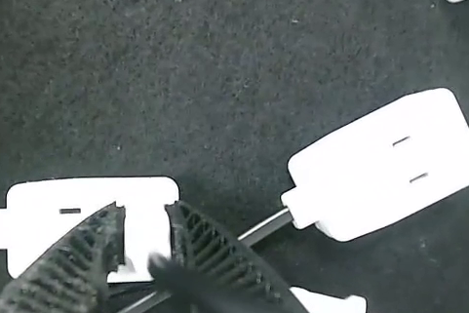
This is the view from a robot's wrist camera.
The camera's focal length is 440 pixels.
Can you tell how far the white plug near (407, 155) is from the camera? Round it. ~13 cm
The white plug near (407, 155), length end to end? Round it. ~5 cm
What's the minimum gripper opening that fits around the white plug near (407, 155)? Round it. ~3 cm
